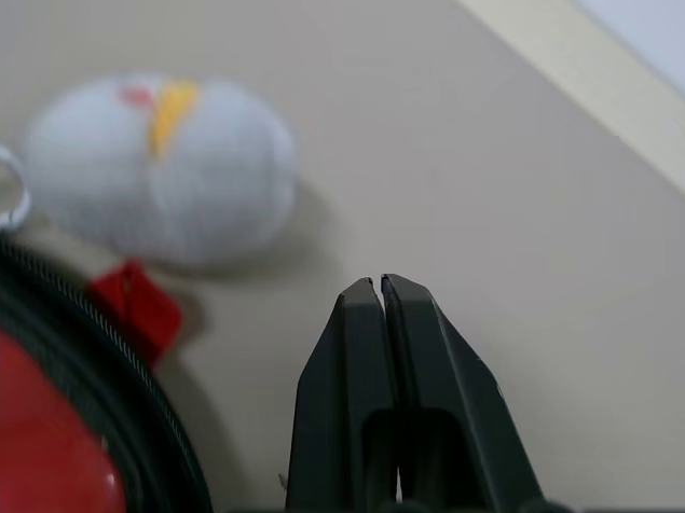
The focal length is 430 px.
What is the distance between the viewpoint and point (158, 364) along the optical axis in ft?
0.42

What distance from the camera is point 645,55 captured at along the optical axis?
33.3 cm

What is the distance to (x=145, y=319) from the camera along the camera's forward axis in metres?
0.12

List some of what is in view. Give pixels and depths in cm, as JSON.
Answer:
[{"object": "ball", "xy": [161, 164], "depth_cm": 11.2}]

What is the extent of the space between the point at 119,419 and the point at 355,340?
0.08 metres

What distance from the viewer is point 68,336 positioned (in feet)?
0.36

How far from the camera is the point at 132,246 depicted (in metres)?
0.12

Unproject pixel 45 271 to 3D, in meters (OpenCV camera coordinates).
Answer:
(-0.083, 0.004, 0.116)

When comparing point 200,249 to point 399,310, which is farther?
point 200,249

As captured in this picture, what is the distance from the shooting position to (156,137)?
0.367 ft

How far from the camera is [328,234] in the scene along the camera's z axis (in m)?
0.18

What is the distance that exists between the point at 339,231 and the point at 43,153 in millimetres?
108

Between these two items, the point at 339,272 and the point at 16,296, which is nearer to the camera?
the point at 16,296

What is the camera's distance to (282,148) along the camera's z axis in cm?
13.1

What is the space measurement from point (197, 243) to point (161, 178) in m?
0.02

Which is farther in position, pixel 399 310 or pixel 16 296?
pixel 16 296

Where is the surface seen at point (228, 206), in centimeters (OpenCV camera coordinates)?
(-3.3, -1.4, 12.1)

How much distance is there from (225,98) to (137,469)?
10.4 centimetres
